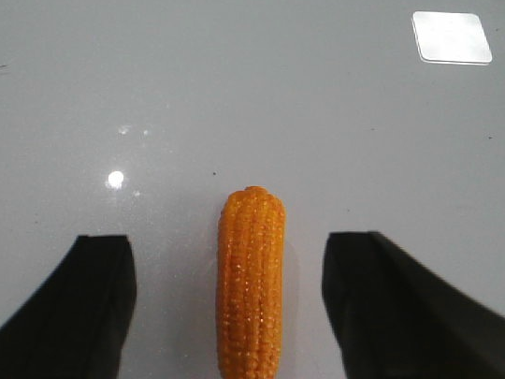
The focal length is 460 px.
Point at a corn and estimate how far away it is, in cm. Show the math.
Location: (252, 282)
Opposite edges: (217, 281), (282, 283)
Size in pixels = sqrt((282 - 217)^2 + (283 - 281)^2) = 65 px
True size ≈ 4.1 cm
Distance = focal length * true size / size in pixels = 460 * 4.1 / 65 = 29.0 cm
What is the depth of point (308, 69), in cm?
44.0
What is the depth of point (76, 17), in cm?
48.2
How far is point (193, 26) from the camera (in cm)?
47.4
